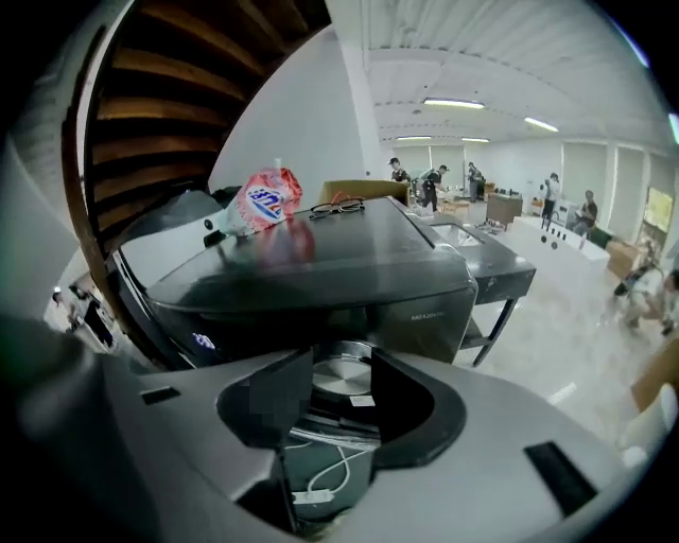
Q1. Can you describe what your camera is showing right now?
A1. A wide fisheye view shows a glossy black machine with a bag and glasses on top, a curved wooden staircase on the left, and people in a bright white room behind.

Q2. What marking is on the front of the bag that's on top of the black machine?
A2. A blue and white logo

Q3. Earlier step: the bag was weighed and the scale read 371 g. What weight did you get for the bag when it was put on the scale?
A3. 371 g

Q4. Work out how far the spot at (446, 229) is from the camera's viewpoint.
A4. about 1065 mm

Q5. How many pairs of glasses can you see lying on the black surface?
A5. There is one pair of glasses.

